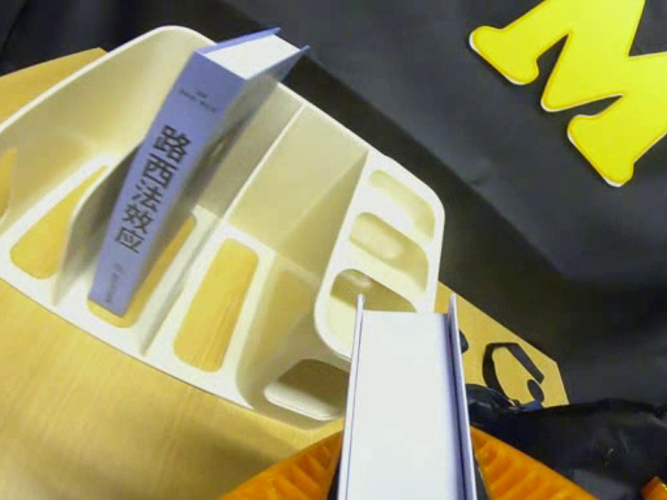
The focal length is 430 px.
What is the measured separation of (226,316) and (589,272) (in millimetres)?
582

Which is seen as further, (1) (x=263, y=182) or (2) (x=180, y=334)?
(1) (x=263, y=182)

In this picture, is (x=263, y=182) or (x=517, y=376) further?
(x=517, y=376)

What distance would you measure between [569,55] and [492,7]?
0.130m

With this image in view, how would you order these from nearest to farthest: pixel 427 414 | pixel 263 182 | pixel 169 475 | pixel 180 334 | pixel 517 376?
1. pixel 427 414
2. pixel 169 475
3. pixel 180 334
4. pixel 263 182
5. pixel 517 376

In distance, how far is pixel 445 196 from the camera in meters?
0.587

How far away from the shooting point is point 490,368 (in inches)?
23.37

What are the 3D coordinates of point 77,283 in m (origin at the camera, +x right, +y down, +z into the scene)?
(-0.211, 0.028, 0.290)

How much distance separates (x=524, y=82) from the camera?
1.577 feet

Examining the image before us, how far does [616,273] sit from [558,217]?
0.177 m

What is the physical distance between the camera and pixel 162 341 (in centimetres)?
31.3

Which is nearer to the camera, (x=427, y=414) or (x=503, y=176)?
(x=427, y=414)

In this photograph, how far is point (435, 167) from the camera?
56.6 centimetres

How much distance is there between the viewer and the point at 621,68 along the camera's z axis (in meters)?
0.423

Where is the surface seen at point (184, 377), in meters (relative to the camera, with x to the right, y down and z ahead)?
(-0.123, 0.113, 0.303)

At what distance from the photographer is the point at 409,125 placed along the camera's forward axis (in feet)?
1.770

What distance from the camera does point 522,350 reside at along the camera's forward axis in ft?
2.187

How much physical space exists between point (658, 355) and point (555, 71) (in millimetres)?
667

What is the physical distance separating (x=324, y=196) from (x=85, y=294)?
24.8 cm

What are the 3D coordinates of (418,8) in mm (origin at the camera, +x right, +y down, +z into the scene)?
(93, -360, 446)

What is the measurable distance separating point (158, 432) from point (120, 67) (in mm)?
320

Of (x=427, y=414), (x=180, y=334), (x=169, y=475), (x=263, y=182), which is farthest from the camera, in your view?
(x=263, y=182)

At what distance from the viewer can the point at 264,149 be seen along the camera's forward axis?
15.31 inches
